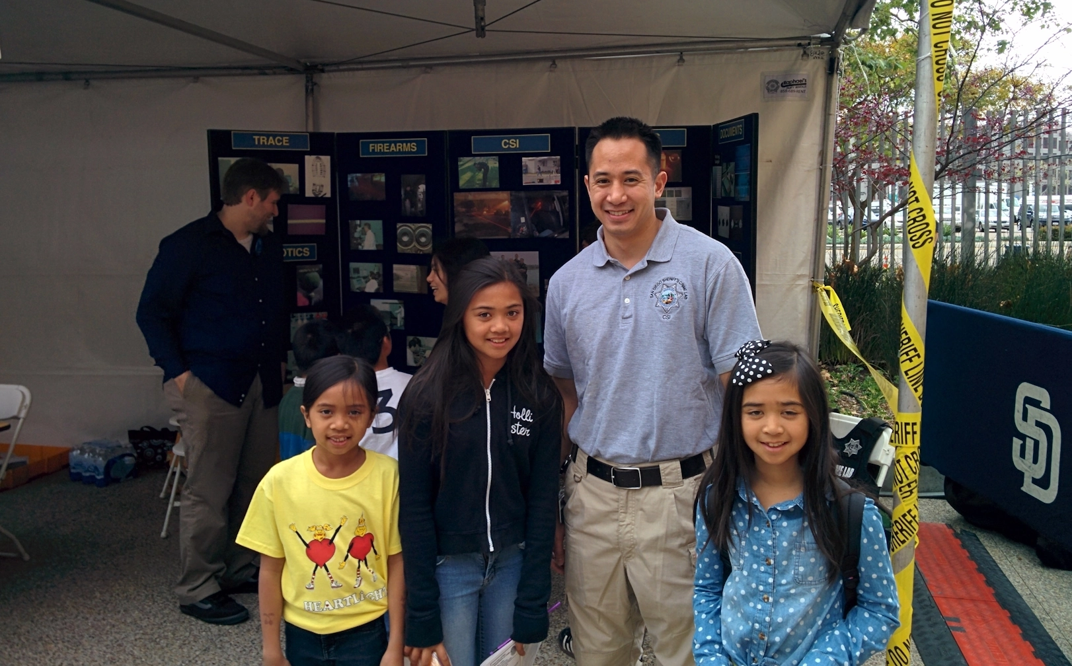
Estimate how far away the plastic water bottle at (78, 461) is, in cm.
562.9
